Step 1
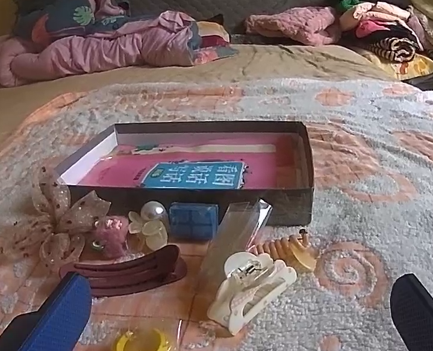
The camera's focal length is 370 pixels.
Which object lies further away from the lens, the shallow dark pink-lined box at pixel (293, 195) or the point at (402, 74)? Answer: The point at (402, 74)
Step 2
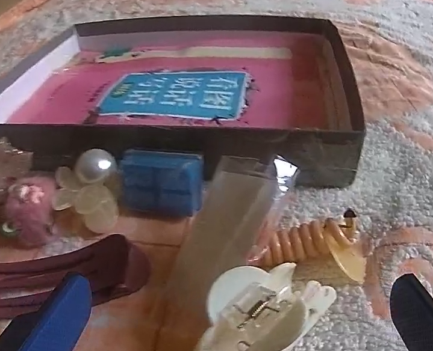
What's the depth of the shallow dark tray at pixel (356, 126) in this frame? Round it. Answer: 0.21 m
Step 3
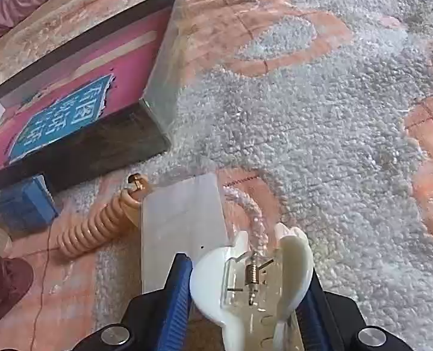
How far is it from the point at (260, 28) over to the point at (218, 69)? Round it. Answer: 0.05 m
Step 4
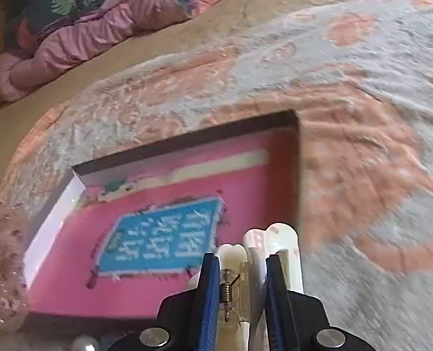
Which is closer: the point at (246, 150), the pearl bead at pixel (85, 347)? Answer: The pearl bead at pixel (85, 347)
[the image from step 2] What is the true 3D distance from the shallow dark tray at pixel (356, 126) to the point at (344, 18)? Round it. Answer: 0.33 m
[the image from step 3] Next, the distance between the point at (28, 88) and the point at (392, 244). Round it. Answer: 0.47 m
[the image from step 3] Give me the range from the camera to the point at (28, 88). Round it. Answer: 0.44 m
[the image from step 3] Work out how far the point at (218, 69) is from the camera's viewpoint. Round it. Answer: 0.27 m
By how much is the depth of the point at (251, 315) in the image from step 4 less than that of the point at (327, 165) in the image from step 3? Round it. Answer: 0.05 m
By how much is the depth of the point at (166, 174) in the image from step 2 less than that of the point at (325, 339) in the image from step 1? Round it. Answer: 0.04 m
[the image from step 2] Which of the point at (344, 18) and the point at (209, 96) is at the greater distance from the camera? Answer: The point at (344, 18)
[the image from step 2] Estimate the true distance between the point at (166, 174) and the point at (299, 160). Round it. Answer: 0.07 m
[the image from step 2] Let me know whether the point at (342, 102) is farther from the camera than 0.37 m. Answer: No
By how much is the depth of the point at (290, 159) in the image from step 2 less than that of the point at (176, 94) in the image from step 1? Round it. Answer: 0.66 m
